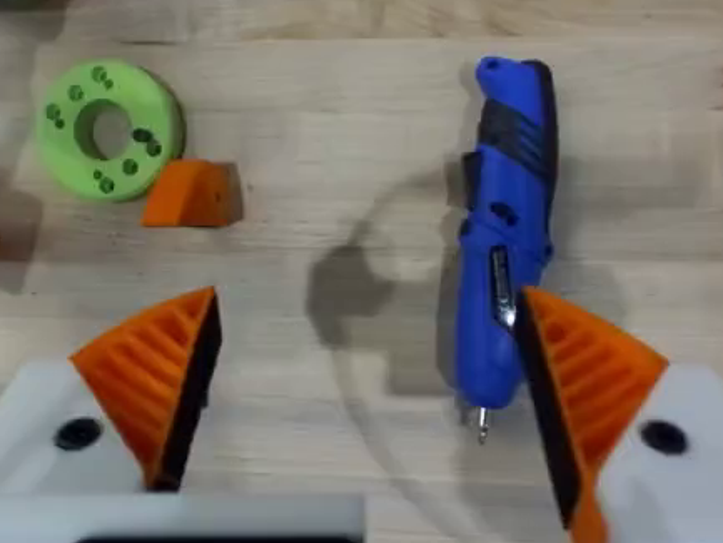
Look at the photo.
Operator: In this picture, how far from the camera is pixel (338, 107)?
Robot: Around 0.388m.
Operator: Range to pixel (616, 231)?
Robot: I'd estimate 0.381m.
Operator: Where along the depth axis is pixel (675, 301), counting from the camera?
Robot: The depth is 0.381m.
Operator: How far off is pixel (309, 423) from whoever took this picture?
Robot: About 0.404m from the camera.
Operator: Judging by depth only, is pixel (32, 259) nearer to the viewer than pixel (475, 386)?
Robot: No.
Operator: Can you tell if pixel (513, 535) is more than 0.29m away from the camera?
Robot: Yes.
